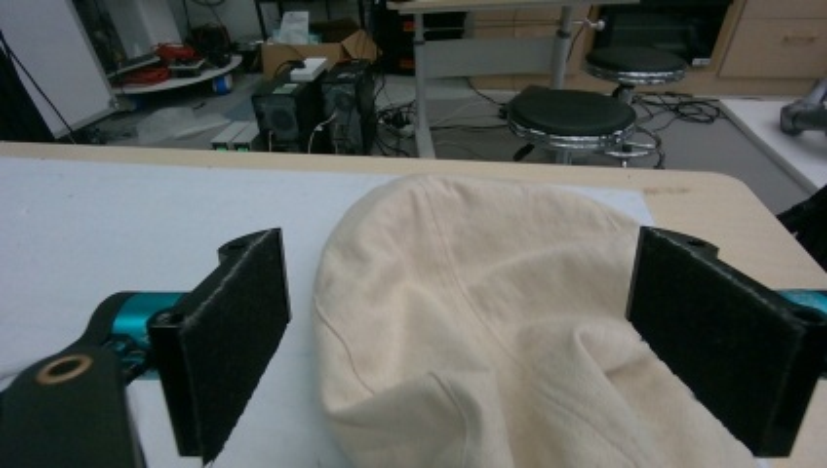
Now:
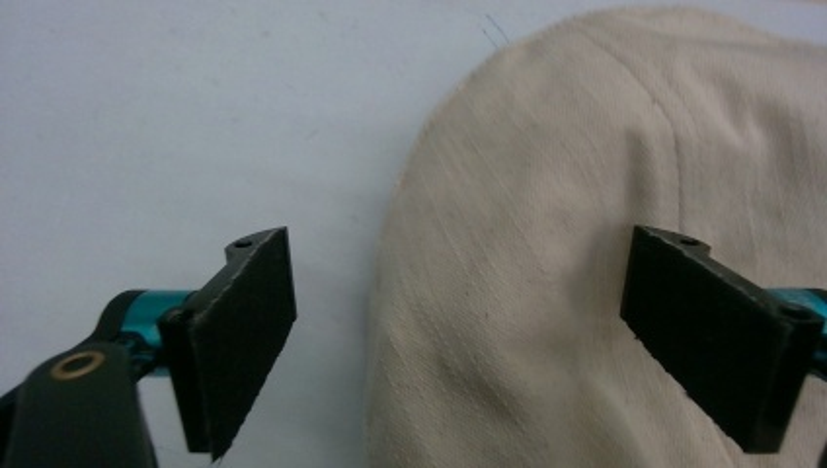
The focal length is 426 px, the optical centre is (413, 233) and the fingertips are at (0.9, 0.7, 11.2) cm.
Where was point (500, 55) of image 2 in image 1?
[375, 189]
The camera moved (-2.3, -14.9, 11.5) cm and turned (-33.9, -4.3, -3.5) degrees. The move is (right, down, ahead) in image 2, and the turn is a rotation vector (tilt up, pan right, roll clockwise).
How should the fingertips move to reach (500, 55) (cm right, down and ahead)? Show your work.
In image 1: (375, 189)
Lens distortion: small
With the camera's turn undone = (375, 189) rotated by (33.9, 4.3, 3.5) degrees = (415, -123)
Parallax in y = -123 − 55 = -178 px
Pixels from centre = -123 − 233 = -356 px
Depth = (focal length × move down − pixels from centre × move ahead) ÷ parallax = (426 × (-14.9) − (-356) × 11.5) ÷ (-178) = (-6347.4 − (-4094)) ÷ (-178) = -2253.4 ÷ (-178) = 12.7 cm
Right of the camera = (x − centre x) × depth ÷ focal length = (500 − 413) × 12.7 ÷ 426 = 2.6 cm
Down from the camera = (y − centre y) × depth ÷ focal length = (55 − 233) × 12.7 ÷ 426 = -5.3 cm
Offset = (right, down, depth) − fingertips = (2.6, -5.3, 12.7) − (0.9, 0.7, 11.2) = (1.7, -6.0, 1.5) cm
Would closing now pinch that exact spot? no
